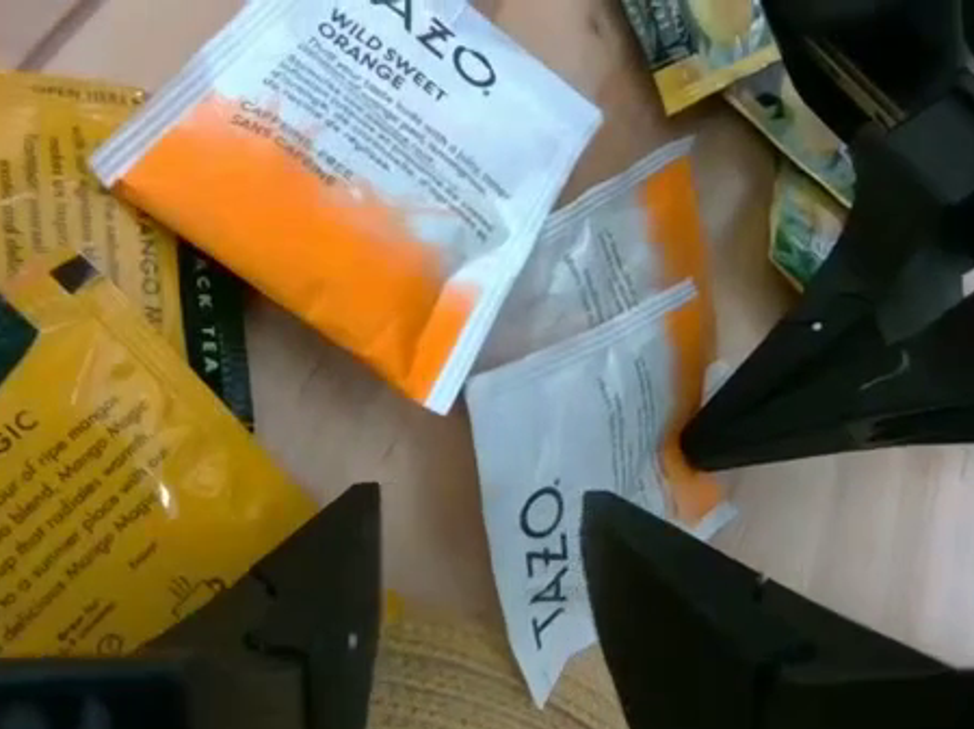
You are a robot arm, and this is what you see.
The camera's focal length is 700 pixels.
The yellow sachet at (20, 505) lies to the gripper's left.
